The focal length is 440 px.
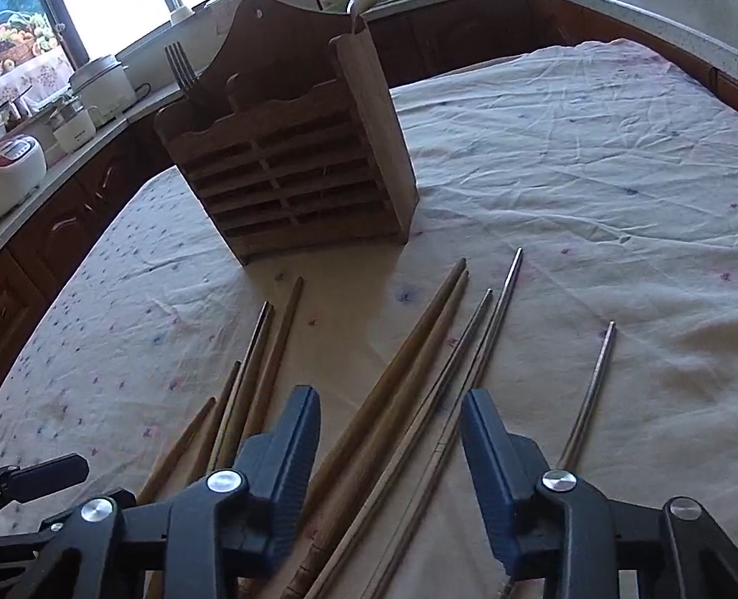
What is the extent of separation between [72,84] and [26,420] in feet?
6.22

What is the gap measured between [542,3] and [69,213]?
1472mm

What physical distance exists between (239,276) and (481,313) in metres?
0.19

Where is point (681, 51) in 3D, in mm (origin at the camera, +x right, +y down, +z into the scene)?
(359, -284, 354)

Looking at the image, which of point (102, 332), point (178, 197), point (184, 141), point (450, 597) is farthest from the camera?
point (178, 197)

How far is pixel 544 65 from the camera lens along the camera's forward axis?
1.467 ft

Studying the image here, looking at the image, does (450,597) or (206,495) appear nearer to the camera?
(206,495)

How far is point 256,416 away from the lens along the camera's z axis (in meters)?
0.22

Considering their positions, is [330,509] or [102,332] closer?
[330,509]

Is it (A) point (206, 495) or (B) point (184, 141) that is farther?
(B) point (184, 141)

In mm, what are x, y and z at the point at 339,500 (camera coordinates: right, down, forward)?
(-13, 86, 175)

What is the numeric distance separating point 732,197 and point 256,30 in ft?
1.14

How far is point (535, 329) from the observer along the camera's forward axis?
0.669 ft

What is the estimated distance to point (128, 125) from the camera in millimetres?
1381

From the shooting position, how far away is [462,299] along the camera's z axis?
23.7 cm

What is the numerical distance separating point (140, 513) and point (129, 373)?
259 mm

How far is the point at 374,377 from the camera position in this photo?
0.717 feet

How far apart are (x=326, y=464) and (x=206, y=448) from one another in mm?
76

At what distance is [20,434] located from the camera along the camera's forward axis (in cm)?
28.6

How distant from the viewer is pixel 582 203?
0.847 feet

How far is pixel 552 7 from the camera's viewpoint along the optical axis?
31.69 inches

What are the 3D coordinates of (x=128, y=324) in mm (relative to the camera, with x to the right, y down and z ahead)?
(-210, 23, 344)

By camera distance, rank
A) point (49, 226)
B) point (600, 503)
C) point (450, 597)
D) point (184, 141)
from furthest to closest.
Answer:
point (49, 226), point (184, 141), point (450, 597), point (600, 503)
